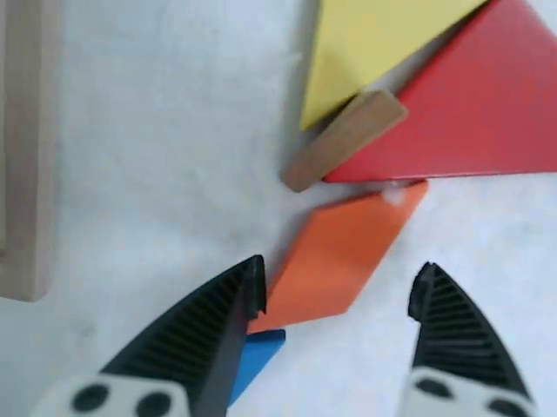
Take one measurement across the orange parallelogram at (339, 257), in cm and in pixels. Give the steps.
Physical span ≈ 2.9 cm
Edge pixels: (299, 231), (369, 277)
Span in the image = sqrt((369 - 299)^2 + (277 - 231)^2) = 84 px
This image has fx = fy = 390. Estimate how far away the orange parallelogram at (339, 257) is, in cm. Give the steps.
Distance = focal length * physical span / span in the image = 390 * 2.9 / 84 = 13.5 cm
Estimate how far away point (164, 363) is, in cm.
8.5
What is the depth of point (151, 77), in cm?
11.7
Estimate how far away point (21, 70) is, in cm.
11.6
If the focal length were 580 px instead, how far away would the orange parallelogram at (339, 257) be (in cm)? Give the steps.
Distance = focal length * physical span / span in the image = 580 * 2.9 / 84 = 20.0 cm
